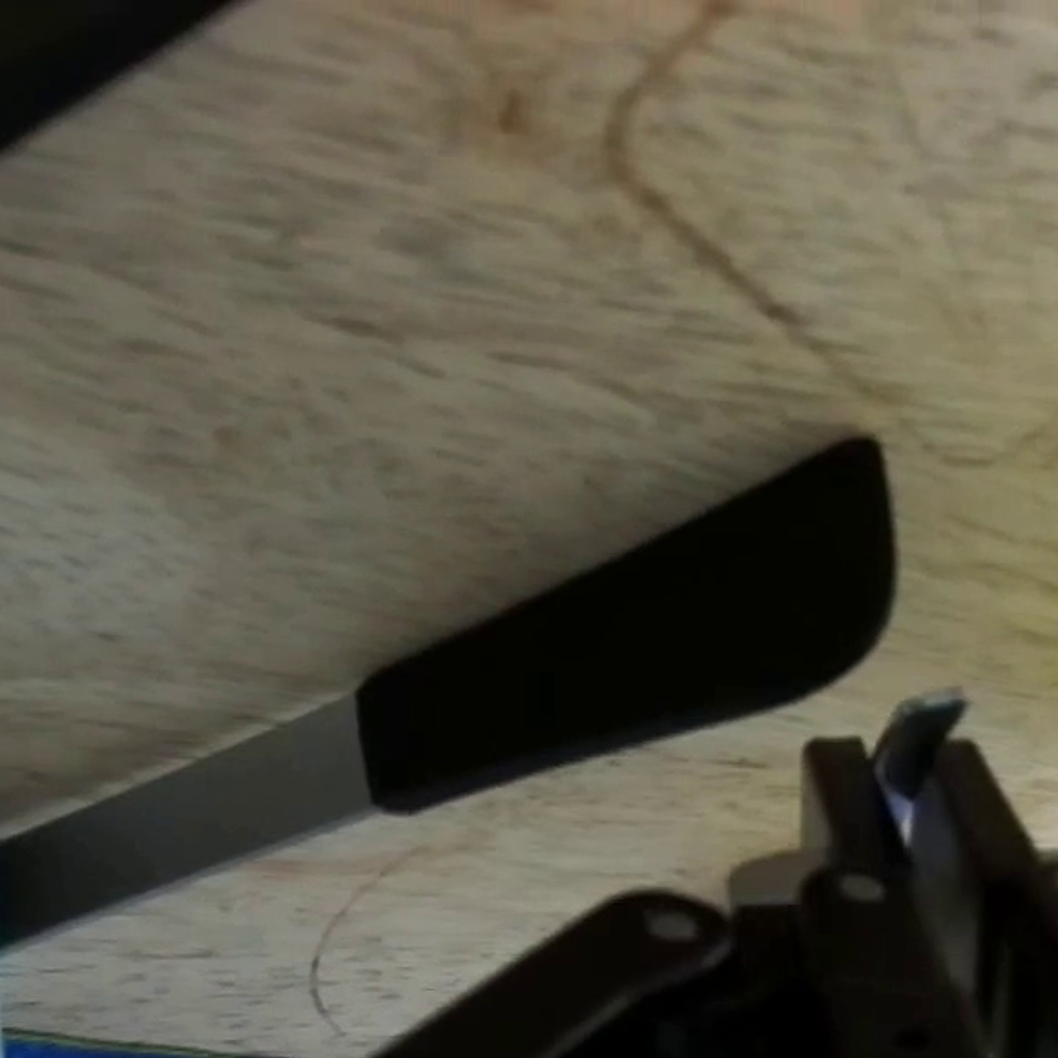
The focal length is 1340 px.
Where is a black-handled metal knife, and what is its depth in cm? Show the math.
Position in the image: (726, 617)
Edges: (96, 913), (893, 535)
Size in pixels = √((893 − 96)² + (913 − 535)²) = 882 px
Actual size ≈ 10.9 cm
Depth = focal length × actual size / size in pixels = 1340 × 10.9 / 882 = 16.6 cm
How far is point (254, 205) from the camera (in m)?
0.112
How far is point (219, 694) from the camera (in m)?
0.161
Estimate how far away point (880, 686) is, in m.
0.195
